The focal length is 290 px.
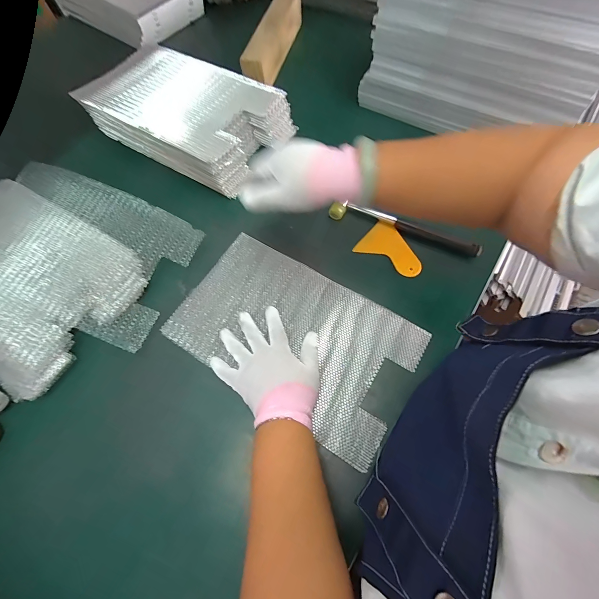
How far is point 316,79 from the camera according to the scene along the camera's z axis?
806 mm

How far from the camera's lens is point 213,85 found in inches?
21.20

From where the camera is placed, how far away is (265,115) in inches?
20.58

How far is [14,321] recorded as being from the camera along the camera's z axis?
0.39m

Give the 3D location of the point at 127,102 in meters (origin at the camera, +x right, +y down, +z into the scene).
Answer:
(-0.309, -0.353, 0.528)

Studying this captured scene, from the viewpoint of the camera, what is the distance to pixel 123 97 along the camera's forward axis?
53.6 centimetres

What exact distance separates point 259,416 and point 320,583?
0.492ft

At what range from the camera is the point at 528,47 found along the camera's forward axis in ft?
1.31

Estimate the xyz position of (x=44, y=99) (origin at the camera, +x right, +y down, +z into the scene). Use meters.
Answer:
(-0.810, -0.634, 0.936)

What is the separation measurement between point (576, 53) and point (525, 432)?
50.2 centimetres

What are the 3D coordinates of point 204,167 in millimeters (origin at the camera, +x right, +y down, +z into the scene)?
(-154, -215, 479)

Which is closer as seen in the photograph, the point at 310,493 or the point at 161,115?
the point at 310,493

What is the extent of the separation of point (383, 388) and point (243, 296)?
23.7 centimetres

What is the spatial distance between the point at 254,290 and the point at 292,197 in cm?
16.7

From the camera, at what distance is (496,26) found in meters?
0.40

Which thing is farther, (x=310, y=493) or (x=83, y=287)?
(x=83, y=287)

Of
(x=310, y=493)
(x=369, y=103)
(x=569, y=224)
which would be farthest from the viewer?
(x=369, y=103)

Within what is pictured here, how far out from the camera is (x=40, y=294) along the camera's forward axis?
0.40 m

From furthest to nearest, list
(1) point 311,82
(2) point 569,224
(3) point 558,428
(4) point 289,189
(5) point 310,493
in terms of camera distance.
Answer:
(1) point 311,82 > (4) point 289,189 > (5) point 310,493 > (2) point 569,224 > (3) point 558,428

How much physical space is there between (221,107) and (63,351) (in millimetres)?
458

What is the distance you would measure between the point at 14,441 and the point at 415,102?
2.585ft

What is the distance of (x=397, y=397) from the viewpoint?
0.38 metres

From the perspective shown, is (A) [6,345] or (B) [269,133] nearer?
(A) [6,345]
